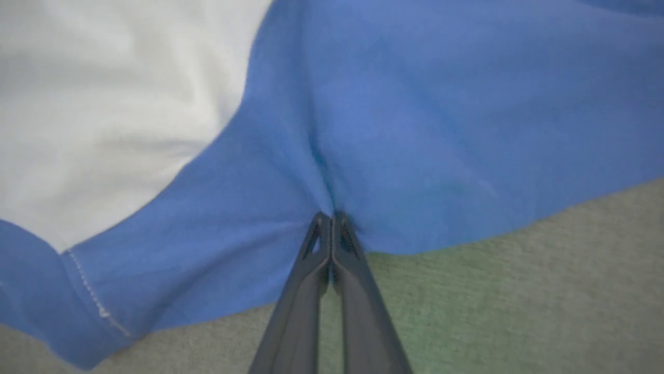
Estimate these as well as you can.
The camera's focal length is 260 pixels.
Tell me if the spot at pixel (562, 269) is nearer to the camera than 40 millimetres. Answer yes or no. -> No
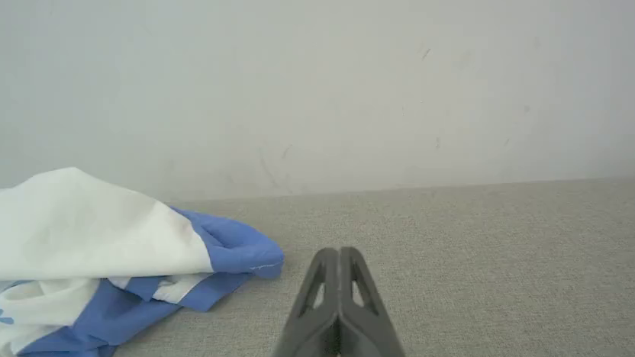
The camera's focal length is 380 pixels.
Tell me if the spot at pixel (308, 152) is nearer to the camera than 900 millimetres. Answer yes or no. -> Yes
